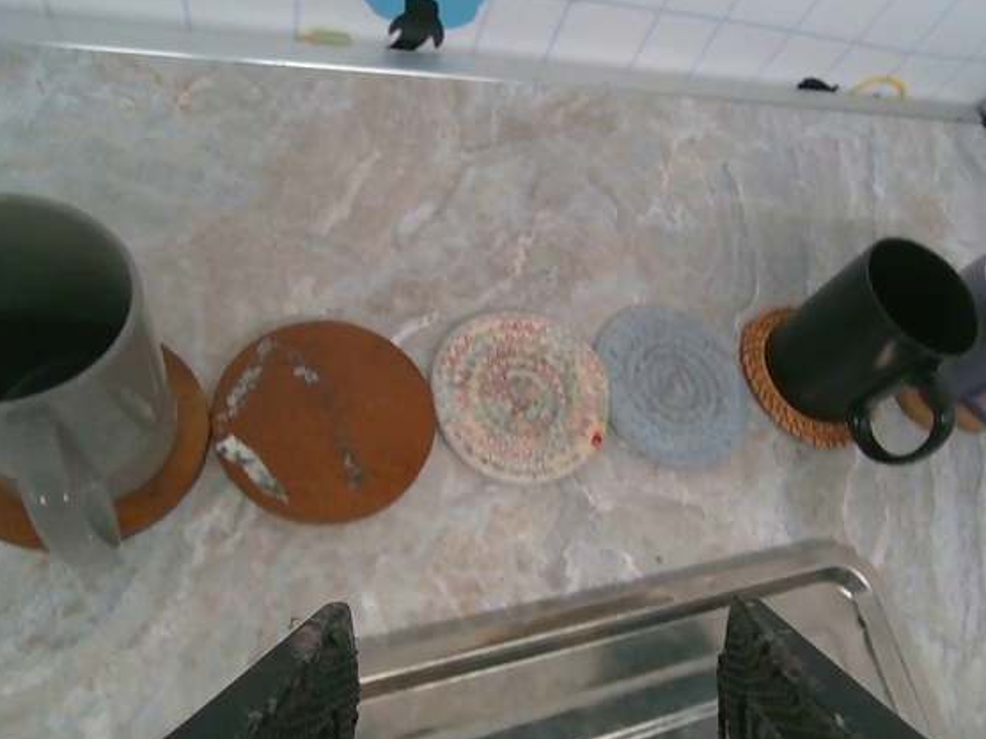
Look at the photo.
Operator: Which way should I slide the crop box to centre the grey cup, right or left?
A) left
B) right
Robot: A
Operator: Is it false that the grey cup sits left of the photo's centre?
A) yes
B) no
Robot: B
